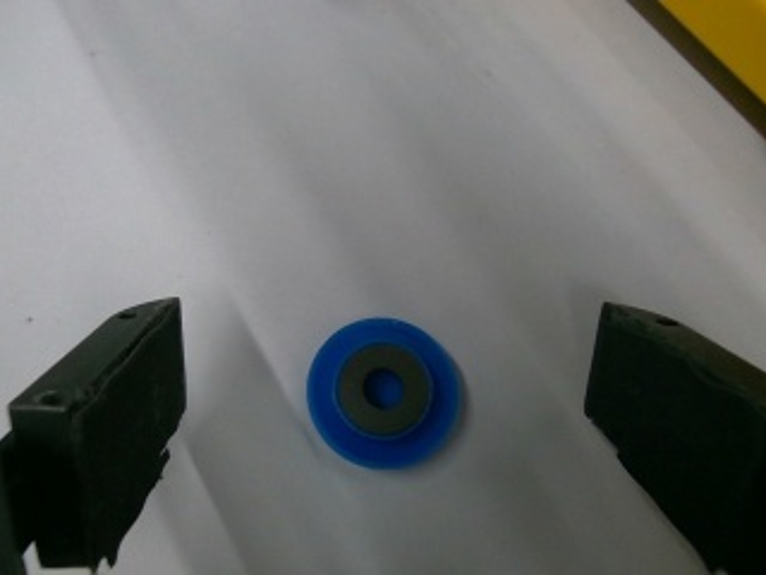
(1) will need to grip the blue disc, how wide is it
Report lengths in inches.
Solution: 1.2 inches
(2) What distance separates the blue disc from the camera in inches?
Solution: 3.8 inches
